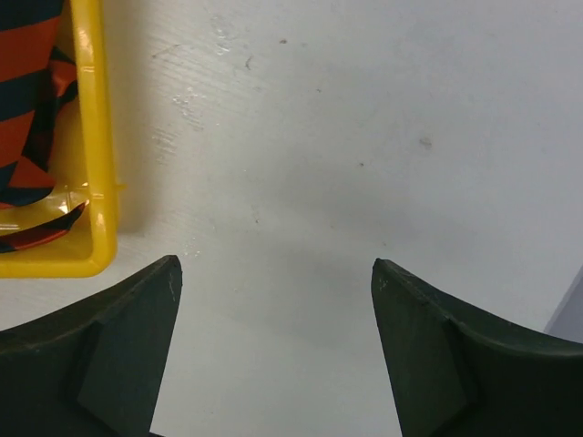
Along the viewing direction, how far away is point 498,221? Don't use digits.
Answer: Thirty-three centimetres.
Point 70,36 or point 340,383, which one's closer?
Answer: Point 70,36.
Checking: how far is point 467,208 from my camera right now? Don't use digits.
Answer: Thirty-two centimetres.
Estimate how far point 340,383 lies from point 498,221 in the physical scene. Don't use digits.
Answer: Nineteen centimetres.
